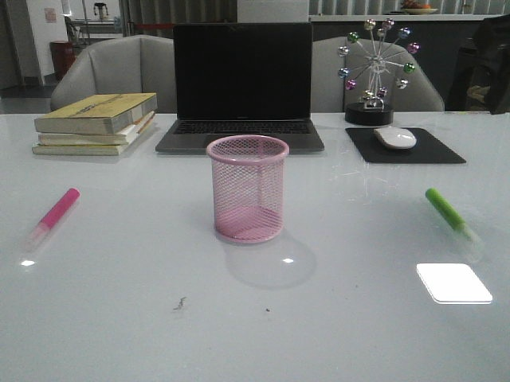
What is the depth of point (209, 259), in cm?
41.1
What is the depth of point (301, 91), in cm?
86.9
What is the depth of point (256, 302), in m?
0.350
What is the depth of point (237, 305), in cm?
34.6
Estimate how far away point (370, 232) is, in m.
0.456
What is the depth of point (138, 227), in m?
0.472
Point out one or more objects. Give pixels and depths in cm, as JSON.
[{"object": "pink highlighter pen", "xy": [69, 197], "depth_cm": 51.2}, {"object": "grey armchair", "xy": [348, 70], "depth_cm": 113.9}, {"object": "ferris wheel desk ornament", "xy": [370, 110], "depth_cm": 87.7}, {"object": "middle cream book", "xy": [123, 137], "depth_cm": 69.7}, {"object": "grey laptop", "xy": [230, 79], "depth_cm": 86.6}, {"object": "pink mesh pen holder", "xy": [249, 169], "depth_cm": 39.4}]
